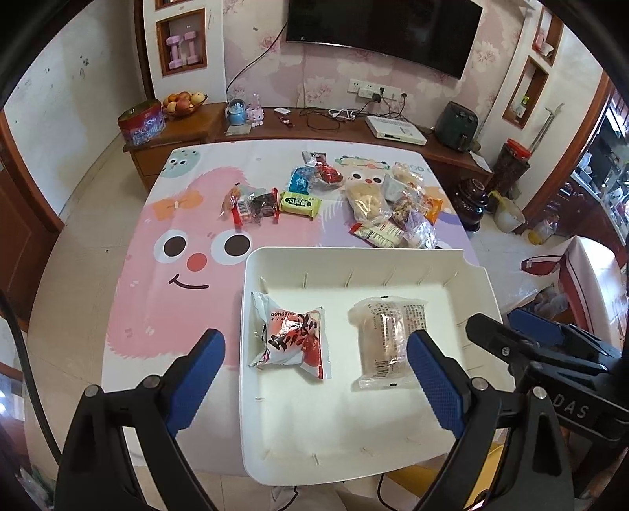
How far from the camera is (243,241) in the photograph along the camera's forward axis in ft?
1.21

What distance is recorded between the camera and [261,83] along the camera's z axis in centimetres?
111.6

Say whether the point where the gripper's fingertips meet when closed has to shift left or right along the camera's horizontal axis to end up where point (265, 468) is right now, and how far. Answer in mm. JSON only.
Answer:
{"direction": "left", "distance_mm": 46}

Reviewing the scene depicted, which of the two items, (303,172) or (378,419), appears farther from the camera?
(303,172)

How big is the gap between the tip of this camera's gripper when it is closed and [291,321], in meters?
0.11

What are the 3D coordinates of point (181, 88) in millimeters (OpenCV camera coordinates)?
(-754, -1020, 949)

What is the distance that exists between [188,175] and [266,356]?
423 millimetres

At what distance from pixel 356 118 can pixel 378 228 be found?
4.067 feet

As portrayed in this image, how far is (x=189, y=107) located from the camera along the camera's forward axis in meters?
0.92

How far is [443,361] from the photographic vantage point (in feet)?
0.27

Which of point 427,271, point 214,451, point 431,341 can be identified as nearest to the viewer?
point 431,341

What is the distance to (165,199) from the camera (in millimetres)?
406

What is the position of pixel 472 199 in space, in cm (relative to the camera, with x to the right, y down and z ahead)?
(92.6, -38.7, 114.6)

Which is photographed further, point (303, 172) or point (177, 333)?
point (303, 172)

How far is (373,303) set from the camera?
0.959 ft

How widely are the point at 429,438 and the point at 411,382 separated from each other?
0.279 ft

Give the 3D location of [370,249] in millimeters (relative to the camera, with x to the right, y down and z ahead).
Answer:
(67, -20, 277)

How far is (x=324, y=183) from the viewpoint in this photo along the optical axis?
42.5 cm

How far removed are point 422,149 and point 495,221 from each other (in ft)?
2.98

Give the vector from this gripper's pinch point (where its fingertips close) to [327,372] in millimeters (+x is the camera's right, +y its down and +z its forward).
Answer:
(17, 91, 135)

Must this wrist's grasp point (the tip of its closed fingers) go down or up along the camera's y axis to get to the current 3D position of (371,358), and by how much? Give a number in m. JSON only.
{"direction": "down", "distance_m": 0.075}

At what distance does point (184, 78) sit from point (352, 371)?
154.2cm

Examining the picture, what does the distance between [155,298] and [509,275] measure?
182.4 cm

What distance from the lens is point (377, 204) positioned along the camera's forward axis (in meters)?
0.39

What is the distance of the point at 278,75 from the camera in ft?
3.55

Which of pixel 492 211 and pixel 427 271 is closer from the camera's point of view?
pixel 427 271

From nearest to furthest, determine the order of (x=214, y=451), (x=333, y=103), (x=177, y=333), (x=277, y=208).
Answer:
(x=214, y=451), (x=177, y=333), (x=277, y=208), (x=333, y=103)
